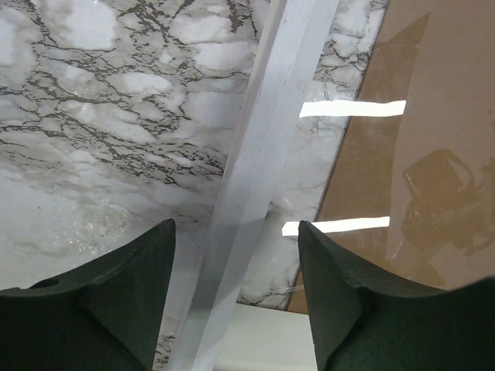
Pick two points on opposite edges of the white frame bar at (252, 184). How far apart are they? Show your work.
Actual size: about 2.8 cm
Endpoints: (223, 175), (273, 191)
Size in the image = sqrt((273 - 223)^2 + (191 - 175)^2) = 52 px
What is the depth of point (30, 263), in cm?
14.8
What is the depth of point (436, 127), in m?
0.17
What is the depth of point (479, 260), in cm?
20.0
